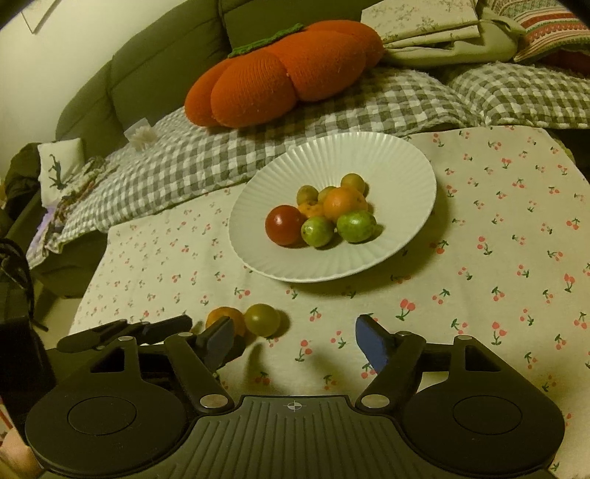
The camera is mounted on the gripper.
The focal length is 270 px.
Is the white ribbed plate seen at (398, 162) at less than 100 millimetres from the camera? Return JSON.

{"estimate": false}

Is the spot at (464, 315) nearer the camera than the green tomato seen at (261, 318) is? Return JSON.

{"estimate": true}

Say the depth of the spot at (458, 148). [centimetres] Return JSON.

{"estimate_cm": 27.0}

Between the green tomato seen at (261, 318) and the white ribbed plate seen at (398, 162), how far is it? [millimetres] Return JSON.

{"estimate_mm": 207}

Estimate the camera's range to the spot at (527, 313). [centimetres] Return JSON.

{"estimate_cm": 15.2}

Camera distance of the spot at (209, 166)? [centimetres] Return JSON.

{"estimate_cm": 40.9}

